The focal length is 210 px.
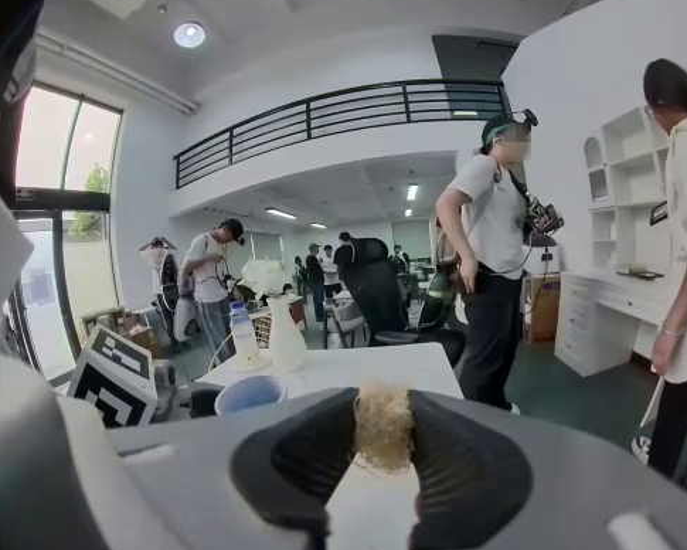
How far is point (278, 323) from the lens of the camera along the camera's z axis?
56.7 centimetres

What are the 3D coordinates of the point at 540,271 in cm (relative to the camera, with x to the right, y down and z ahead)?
(201.0, -6.0, 163.8)

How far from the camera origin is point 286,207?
5359mm

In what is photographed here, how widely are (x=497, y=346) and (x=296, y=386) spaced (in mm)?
828

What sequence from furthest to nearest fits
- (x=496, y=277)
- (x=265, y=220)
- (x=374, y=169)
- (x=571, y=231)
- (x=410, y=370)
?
(x=265, y=220) > (x=374, y=169) > (x=571, y=231) > (x=496, y=277) > (x=410, y=370)

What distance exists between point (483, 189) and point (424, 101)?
3.151 metres

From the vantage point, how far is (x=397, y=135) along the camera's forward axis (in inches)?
104.39

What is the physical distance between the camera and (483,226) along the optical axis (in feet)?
2.487

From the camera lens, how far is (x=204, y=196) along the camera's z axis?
142.41 inches

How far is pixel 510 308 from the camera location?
2.427 feet

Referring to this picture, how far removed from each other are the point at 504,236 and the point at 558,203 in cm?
205.4

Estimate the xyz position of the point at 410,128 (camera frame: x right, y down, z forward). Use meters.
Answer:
(0.858, -2.092, 2.596)

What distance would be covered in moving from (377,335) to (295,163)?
2.941m

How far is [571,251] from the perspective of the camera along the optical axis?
1488 mm

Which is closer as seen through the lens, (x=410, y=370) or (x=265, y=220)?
(x=410, y=370)

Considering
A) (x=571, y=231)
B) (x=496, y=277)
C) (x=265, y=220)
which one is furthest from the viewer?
(x=265, y=220)

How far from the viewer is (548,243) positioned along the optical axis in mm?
1626

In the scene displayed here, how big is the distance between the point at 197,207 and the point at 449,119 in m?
4.591

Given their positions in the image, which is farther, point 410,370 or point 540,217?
point 540,217

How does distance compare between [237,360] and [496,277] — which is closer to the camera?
[237,360]

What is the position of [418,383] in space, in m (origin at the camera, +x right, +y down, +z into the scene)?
(0.156, 0.236, 0.410)

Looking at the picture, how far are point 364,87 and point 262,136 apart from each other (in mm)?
1866

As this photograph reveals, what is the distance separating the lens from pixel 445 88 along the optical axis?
2584 mm
